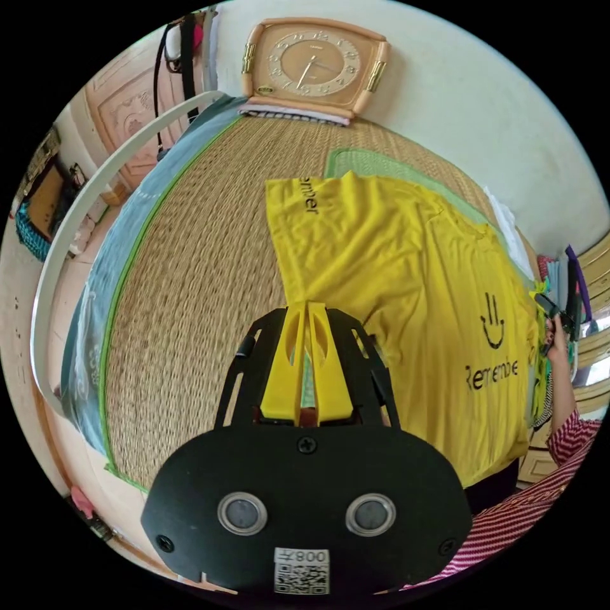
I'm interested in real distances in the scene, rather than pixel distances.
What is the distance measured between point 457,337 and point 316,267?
0.230 metres

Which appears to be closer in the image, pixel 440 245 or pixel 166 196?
pixel 166 196

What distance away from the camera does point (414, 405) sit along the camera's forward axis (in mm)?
172

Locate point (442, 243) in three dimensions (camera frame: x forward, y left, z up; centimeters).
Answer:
(24.4, -23.2, 11.8)

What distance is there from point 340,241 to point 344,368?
0.166m

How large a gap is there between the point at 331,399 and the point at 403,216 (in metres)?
0.287

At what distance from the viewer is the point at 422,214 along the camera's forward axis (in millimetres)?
248

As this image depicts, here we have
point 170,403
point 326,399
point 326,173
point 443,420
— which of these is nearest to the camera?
point 326,399

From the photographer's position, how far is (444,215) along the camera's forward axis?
0.263 meters

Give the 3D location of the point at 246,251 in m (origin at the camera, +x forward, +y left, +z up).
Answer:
(0.187, 0.070, 0.067)

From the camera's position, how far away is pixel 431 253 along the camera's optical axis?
0.230 metres

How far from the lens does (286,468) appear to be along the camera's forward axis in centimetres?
4.1

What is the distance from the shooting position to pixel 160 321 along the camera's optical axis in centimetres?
15.2

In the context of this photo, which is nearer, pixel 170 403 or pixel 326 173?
pixel 170 403

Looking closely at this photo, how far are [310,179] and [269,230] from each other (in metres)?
0.112

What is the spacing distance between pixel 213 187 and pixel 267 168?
88 mm

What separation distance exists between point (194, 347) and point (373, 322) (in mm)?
188

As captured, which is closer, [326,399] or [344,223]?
[326,399]

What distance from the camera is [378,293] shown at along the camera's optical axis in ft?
0.630

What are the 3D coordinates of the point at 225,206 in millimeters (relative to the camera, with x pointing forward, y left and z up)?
(195, 108, 136)

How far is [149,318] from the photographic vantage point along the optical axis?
149mm

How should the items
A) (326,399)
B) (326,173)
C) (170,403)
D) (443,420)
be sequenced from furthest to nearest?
1. (326,173)
2. (443,420)
3. (170,403)
4. (326,399)

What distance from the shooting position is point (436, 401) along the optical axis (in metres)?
0.178
